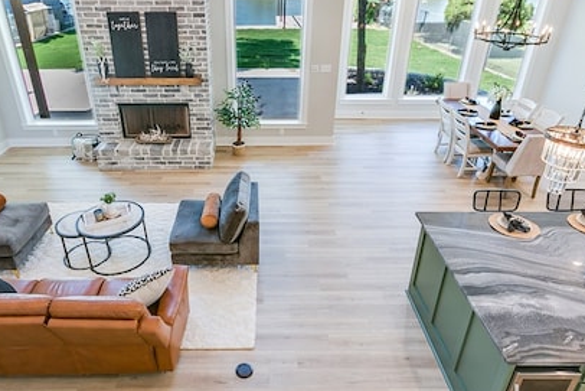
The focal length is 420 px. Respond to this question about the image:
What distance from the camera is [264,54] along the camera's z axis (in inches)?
301

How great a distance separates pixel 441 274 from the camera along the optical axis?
3.79 m

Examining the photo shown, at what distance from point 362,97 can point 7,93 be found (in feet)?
23.1

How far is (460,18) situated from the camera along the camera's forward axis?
875 cm

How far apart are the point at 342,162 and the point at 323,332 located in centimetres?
385

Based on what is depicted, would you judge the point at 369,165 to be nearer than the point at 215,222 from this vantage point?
No

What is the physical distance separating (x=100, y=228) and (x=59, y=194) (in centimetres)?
217

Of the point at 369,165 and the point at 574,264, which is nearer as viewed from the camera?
the point at 574,264

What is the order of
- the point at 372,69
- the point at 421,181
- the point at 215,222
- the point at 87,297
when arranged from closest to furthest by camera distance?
the point at 87,297, the point at 215,222, the point at 421,181, the point at 372,69

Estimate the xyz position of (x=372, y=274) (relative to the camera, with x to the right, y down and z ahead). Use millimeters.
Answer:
(886, 888, 4875)

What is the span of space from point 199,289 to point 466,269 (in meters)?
2.62

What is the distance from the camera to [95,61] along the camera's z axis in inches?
256

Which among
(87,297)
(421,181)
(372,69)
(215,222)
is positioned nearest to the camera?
(87,297)

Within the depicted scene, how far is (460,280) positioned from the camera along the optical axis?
333cm

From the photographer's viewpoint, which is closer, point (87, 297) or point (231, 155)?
point (87, 297)

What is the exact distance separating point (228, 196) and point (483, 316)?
2.78 metres

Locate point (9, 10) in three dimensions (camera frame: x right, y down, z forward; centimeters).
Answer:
(-479, -311, 651)

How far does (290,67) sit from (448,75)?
3771 millimetres

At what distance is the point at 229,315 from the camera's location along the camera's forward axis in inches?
165

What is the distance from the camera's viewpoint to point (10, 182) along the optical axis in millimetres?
6288

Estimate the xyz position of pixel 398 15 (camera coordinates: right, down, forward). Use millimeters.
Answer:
(2124, -3676, 8489)

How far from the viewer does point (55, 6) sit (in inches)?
261

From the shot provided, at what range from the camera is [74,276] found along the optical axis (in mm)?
4508
